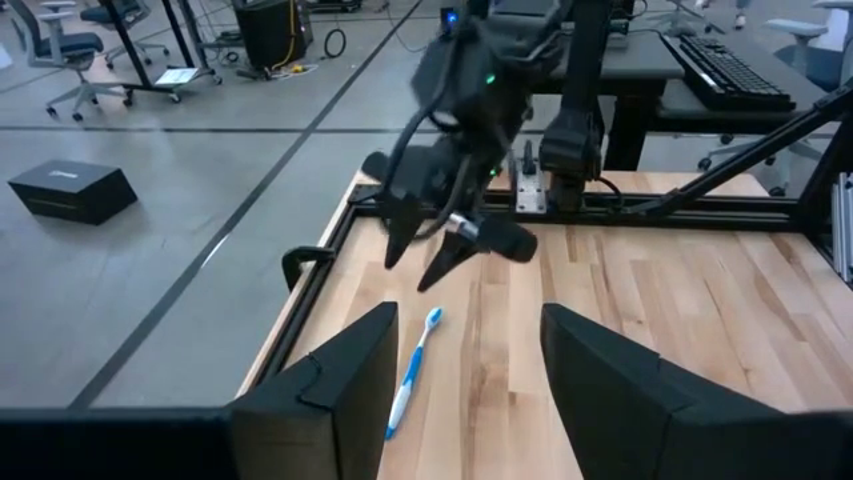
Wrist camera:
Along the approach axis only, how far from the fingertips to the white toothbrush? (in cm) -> ~29.1 cm
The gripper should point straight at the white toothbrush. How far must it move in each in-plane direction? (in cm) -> left 4.0 cm / down 27.1 cm
